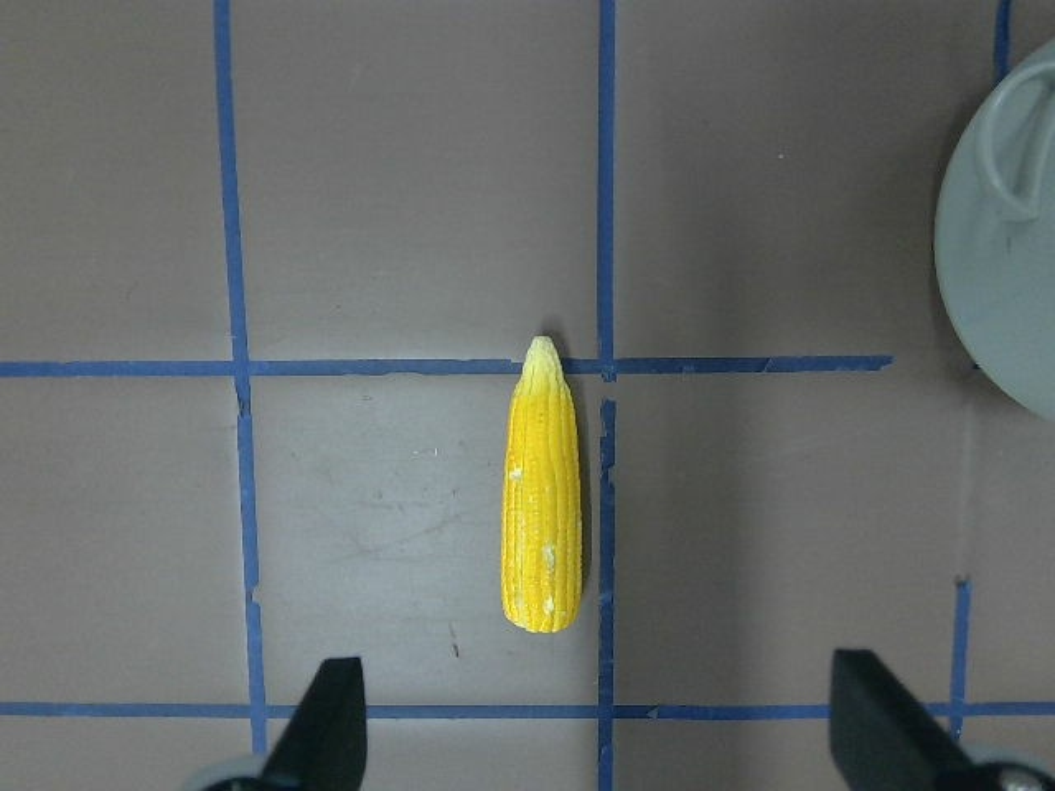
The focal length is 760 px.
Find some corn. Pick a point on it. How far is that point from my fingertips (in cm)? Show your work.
Where the fingertips would meet: pixel (591, 672), depth ≈ 16.0 cm
Corn: pixel (539, 493), depth ≈ 45.3 cm
Forward = object depth - fingertip depth = 45.3 - 16.0 = 29.3 cm
Right of the fingertips ≈ -0.8 cm
Down from the fingertips ≈ -0.1 cm
Distance = √(forward² + right² + down²) = √(29.3² + (-0.8)² + (-0.1)²) = 29.3 cm
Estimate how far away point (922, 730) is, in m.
0.116
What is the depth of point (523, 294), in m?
0.488
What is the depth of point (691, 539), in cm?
50.7
